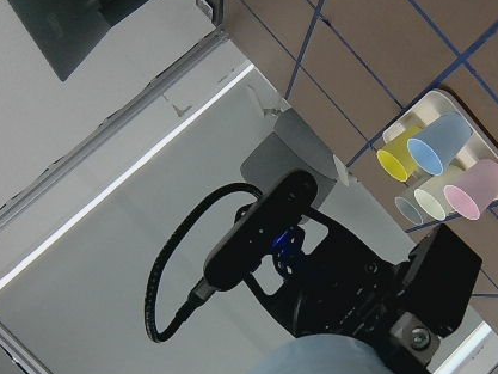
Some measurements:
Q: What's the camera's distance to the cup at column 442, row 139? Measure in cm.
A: 87.8
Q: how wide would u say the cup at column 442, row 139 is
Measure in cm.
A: 6.3
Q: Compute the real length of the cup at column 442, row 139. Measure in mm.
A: 99
